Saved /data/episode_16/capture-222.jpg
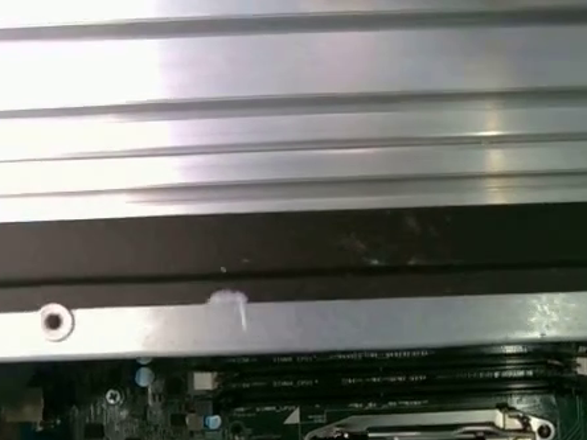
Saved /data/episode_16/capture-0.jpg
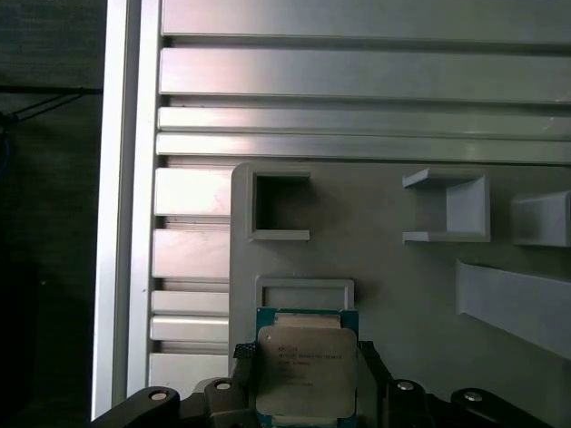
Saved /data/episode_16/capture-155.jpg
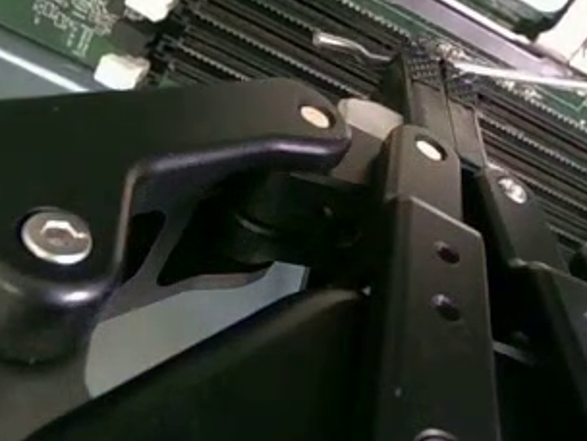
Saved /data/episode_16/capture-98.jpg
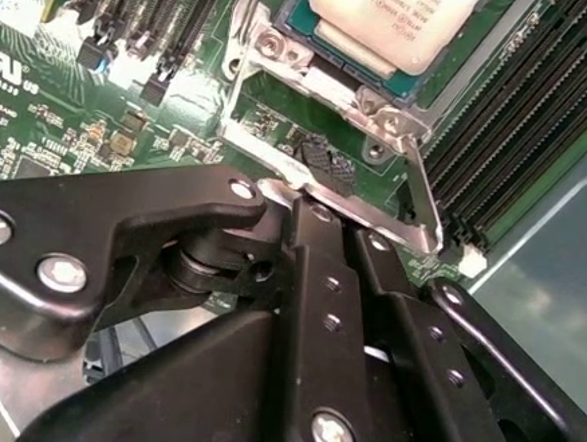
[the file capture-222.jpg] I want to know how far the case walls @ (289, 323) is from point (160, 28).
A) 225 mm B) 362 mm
A)
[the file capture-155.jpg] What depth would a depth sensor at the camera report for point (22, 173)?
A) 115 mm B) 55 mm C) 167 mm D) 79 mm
D)
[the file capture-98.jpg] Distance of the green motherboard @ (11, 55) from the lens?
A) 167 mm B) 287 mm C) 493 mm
A)
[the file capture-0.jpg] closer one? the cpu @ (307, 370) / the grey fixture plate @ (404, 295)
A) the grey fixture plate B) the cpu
B)
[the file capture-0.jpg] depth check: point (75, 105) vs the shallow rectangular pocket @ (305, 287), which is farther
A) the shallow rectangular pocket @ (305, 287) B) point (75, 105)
B)
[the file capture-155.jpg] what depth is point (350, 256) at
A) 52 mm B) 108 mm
B)
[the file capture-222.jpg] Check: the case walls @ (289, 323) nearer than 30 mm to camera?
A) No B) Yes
A)
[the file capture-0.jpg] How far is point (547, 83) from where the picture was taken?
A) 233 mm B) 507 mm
A)
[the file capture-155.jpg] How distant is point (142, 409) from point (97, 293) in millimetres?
12 mm
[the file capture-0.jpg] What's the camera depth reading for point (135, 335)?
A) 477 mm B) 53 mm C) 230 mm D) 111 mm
C)
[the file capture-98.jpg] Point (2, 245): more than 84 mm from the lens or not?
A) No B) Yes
A)
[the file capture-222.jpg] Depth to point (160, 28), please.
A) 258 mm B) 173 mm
A)
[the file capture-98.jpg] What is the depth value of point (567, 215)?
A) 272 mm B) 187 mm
B)
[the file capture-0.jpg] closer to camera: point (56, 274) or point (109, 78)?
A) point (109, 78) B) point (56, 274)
A)
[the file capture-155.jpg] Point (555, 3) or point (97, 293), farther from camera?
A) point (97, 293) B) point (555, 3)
B)
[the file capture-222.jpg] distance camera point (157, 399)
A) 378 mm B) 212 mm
B)
